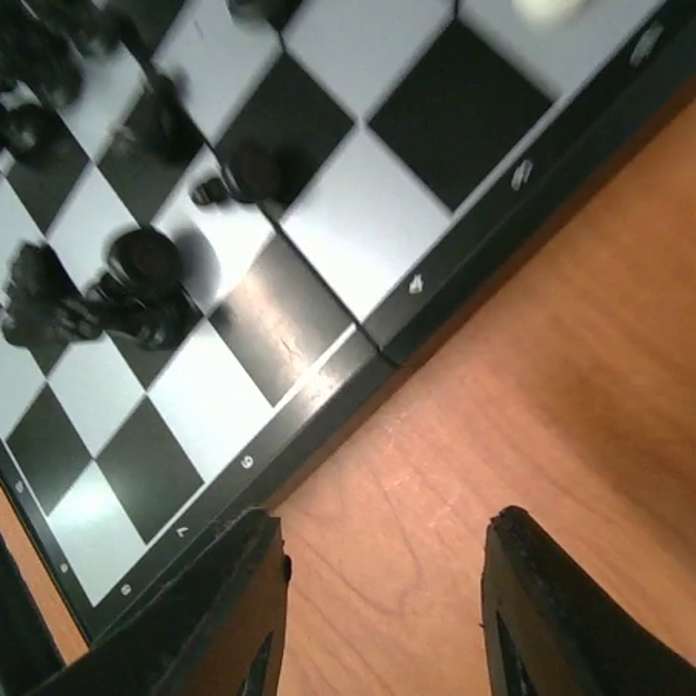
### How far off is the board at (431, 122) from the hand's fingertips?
About 0.085 metres straight-line.

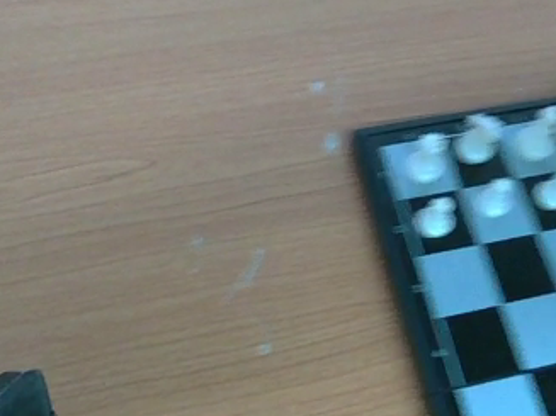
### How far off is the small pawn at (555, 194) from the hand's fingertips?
About 0.271 metres straight-line.

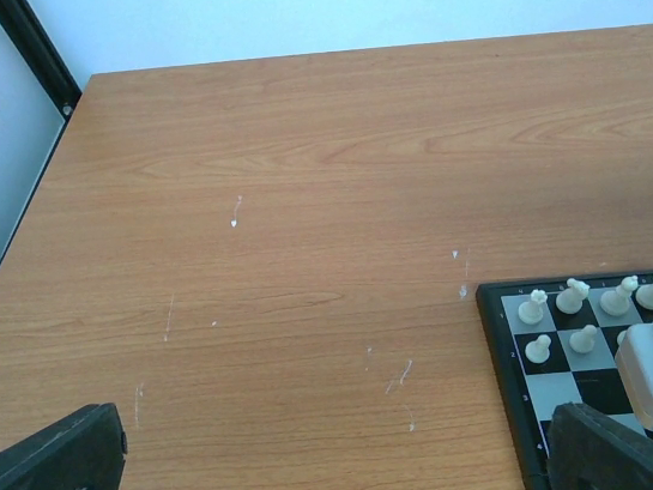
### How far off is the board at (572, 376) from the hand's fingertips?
About 0.280 metres straight-line.

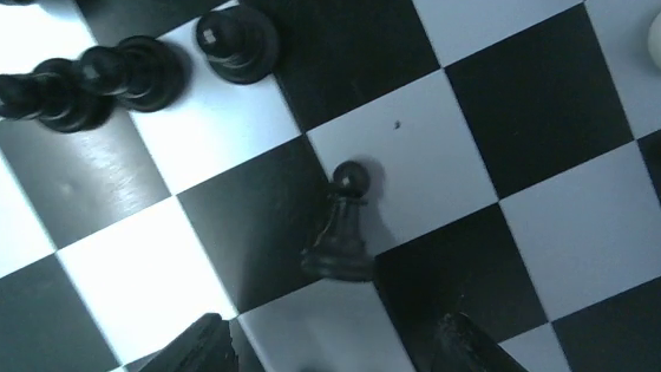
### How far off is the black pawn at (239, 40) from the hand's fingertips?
About 0.061 metres straight-line.

